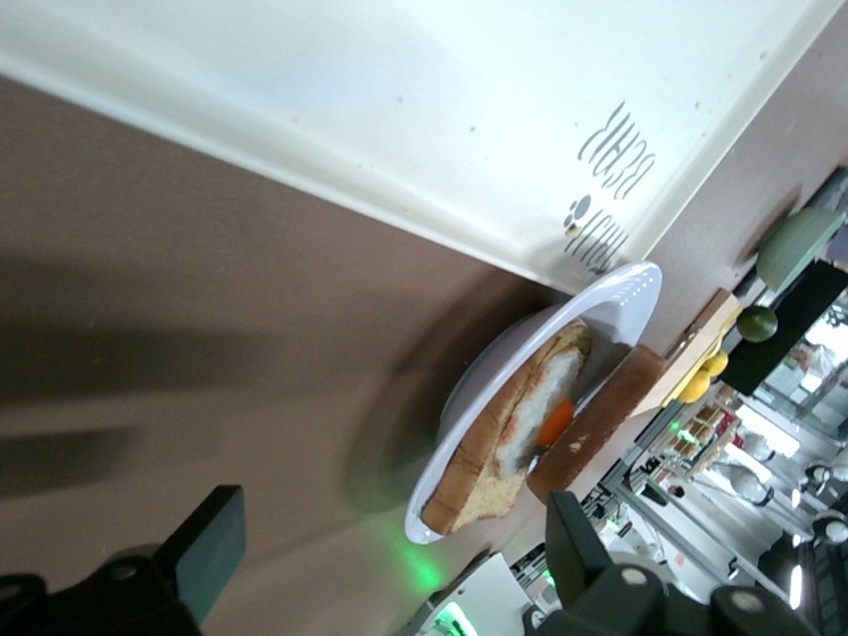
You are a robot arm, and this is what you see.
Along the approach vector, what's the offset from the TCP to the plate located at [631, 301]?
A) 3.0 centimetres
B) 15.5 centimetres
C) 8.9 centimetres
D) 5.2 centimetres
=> B) 15.5 centimetres
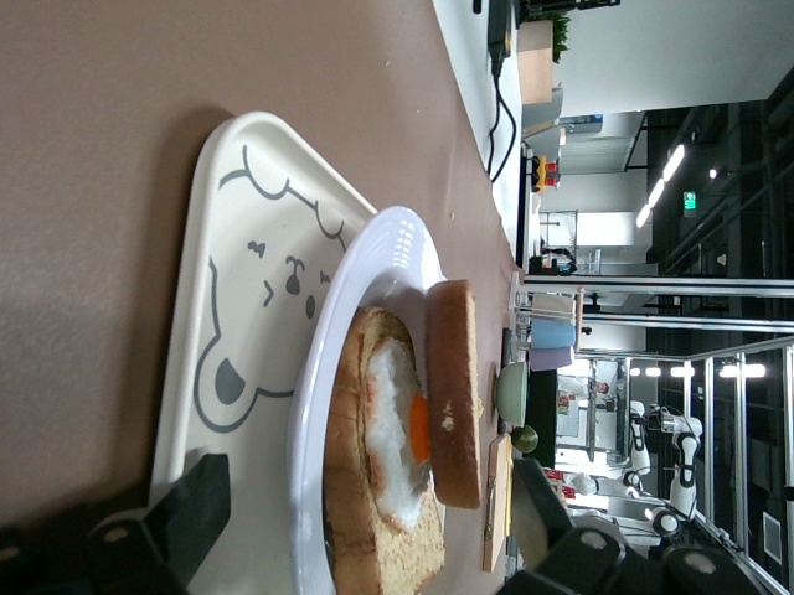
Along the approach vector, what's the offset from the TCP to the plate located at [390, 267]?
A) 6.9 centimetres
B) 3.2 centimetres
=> A) 6.9 centimetres
